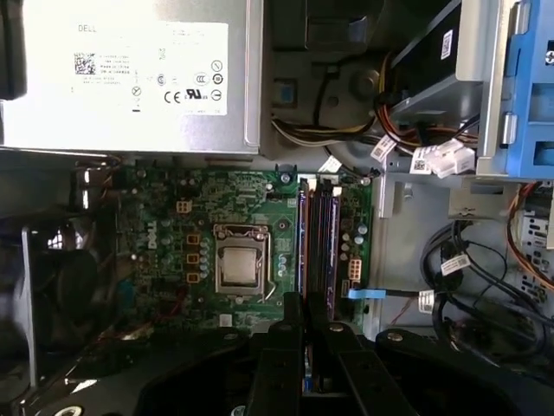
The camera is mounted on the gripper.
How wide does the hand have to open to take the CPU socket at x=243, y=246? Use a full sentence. Measured across, the CPU socket at x=243, y=246 comes to 4.9 cm.
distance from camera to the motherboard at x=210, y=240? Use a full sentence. The motherboard at x=210, y=240 is at a depth of 31.7 cm.
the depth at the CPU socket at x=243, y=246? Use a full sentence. The distance between the lens and the CPU socket at x=243, y=246 is 31.4 cm.
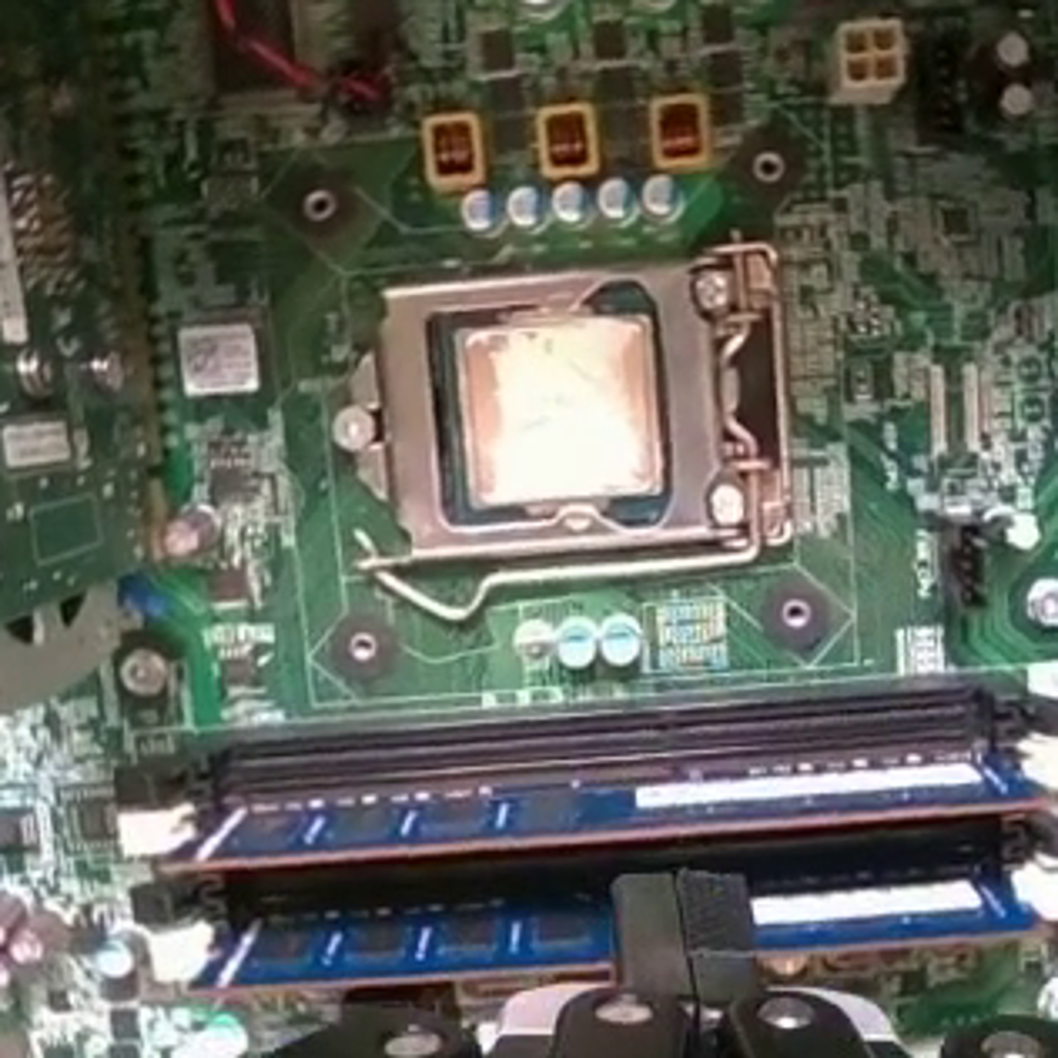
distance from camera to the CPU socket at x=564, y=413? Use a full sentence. The CPU socket at x=564, y=413 is at a depth of 21.9 cm.
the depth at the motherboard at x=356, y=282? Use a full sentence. The distance between the lens and the motherboard at x=356, y=282 is 22.2 cm.
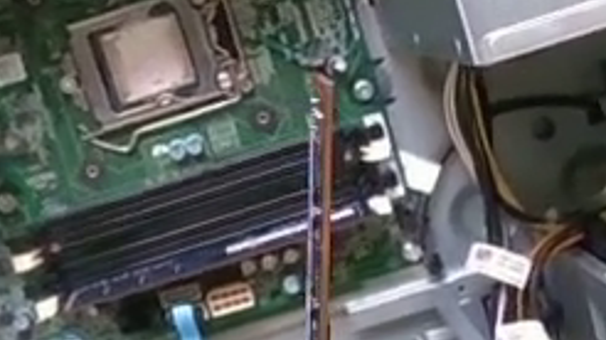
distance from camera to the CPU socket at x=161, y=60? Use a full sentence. The CPU socket at x=161, y=60 is at a depth of 39.8 cm.
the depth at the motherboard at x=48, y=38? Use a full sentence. The distance between the lens and the motherboard at x=48, y=38 is 40.1 cm.
